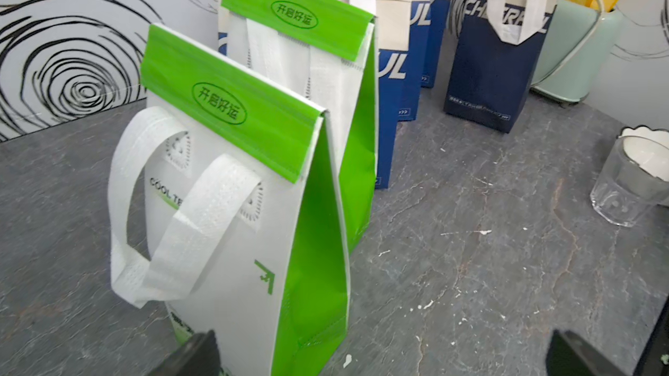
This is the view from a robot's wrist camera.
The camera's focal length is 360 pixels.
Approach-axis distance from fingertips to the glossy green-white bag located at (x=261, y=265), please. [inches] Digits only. 3.1
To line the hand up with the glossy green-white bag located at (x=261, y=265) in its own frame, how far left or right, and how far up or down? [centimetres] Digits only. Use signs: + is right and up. [-6.3, -4.8]
